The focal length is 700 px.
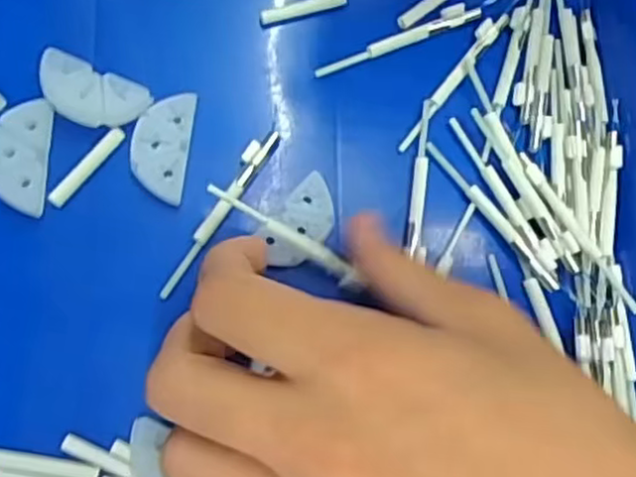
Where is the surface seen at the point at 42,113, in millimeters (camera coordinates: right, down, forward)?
(-94, -43, 239)

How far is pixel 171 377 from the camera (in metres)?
0.190

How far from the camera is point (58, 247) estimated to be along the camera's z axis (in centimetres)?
23.9

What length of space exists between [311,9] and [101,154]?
96 millimetres

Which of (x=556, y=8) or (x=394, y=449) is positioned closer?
(x=394, y=449)

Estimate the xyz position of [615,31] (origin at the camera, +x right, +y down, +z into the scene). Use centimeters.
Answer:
(11.8, -8.2, 27.8)

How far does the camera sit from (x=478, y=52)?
0.884 feet

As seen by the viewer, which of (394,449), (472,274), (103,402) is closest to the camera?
(394,449)

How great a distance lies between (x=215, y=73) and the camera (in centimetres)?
28.0

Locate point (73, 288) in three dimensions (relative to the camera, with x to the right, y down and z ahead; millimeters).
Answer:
(-83, 17, 239)

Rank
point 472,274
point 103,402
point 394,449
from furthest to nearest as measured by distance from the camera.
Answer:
point 472,274, point 103,402, point 394,449

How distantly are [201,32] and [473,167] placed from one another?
11.8 cm

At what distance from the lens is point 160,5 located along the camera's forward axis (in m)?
0.268

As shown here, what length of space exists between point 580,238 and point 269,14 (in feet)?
0.464

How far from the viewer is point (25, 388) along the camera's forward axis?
8.98 inches

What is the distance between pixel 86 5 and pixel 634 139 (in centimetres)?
21.2

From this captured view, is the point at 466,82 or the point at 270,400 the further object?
the point at 466,82

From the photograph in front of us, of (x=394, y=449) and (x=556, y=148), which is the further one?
(x=556, y=148)

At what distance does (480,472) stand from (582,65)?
0.575 feet

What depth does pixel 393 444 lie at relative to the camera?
170 millimetres

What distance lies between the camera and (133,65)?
0.896 feet

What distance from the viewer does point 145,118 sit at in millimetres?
245

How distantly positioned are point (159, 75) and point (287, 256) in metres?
0.094
